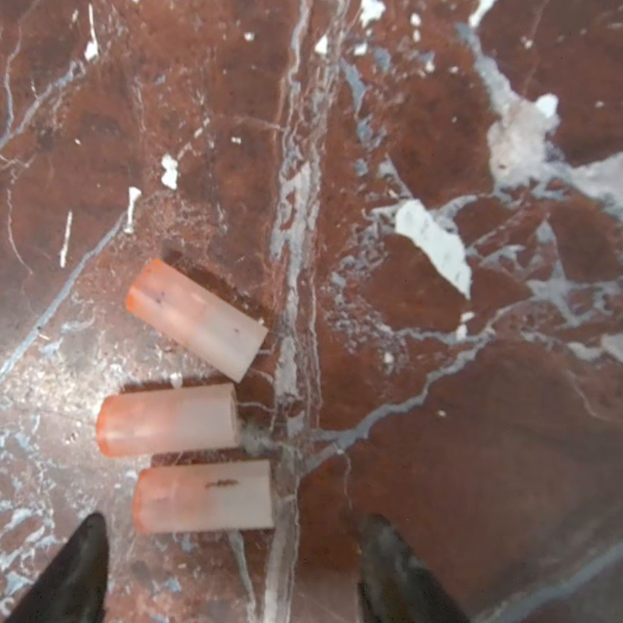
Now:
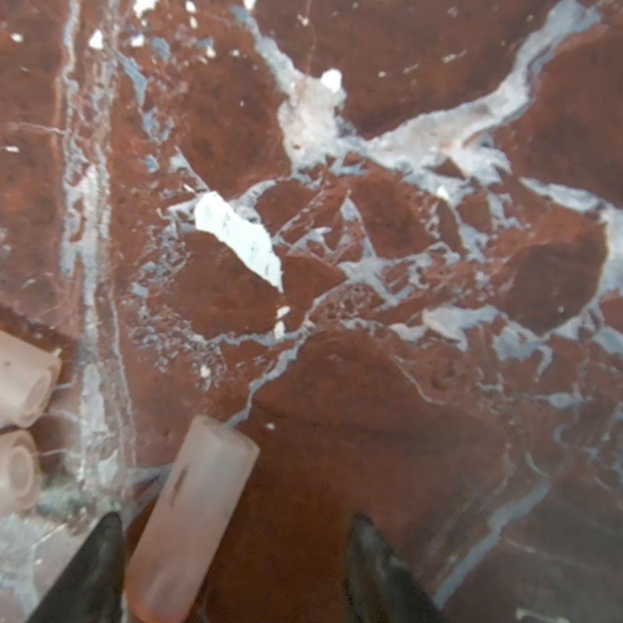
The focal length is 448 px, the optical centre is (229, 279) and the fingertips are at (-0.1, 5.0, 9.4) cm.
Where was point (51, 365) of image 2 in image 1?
[263, 335]
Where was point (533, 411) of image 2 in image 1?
out of view
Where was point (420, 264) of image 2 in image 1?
[607, 291]
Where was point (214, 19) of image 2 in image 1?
[437, 34]
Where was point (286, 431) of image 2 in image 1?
[455, 420]
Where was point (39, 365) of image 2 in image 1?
[257, 334]
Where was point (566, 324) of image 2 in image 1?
out of view
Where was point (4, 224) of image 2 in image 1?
[224, 206]
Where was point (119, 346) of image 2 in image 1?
[314, 325]
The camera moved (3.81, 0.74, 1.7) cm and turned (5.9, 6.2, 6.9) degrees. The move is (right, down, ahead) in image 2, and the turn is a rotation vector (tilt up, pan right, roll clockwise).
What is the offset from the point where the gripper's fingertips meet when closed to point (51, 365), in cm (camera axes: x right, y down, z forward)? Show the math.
Same point in image 1: (263, 335)
Lens distortion: small
Without the rotation = (263, 335) rotated by (-5.9, -6.2, -6.9) degrees = (224, 381)
Disparity in x = 224 − 51 = 173 px
Pixels from centre = 224 − 229 = -5 px
Depth = (focal length × move right − pixels from centre × move ahead) / disparity = (448 × 3.81 − (-5) × 1.7) / 173 = (1706.88 − (-8.5)) / 173 = 1715.38 / 173 = 9.9 cm
Right of the camera = (x − centre x) × depth / focal length = (51 − 229) × 9.9 / 448 = -3.9 cm
Down from the camera = (y − centre y) × depth / focal length = (365 − 279) × 9.9 / 448 = 1.9 cm
From the fingertips = (right, down, depth) − fingertips = (-3.9, 1.9, 9.9) − (-0.1, 5.0, 9.4) = (-3.8, -3.1, 0.5) cm
Would the fingertips close on that exact spot? no
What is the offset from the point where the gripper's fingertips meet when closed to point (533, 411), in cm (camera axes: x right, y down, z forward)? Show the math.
Same point in image 1: out of view, so can't triangulate
Depth by eye ≈ 10.1 cm
Right of the camera ≈ 6.9 cm
Down from the camera ≈ 2.8 cm
From the fingertips = (right, down, depth) − fingertips = (6.9, 2.8, 10.1) − (-0.1, 5.0, 9.4) = (7.0, -2.2, 0.7) cm
Would the fingertips close on that exact spot? no
